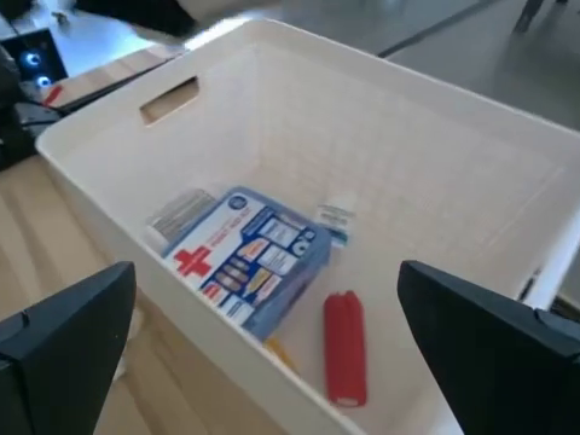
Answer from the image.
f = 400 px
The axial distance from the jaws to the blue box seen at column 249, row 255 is 263 mm.
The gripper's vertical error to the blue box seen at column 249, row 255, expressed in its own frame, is 119 mm down.
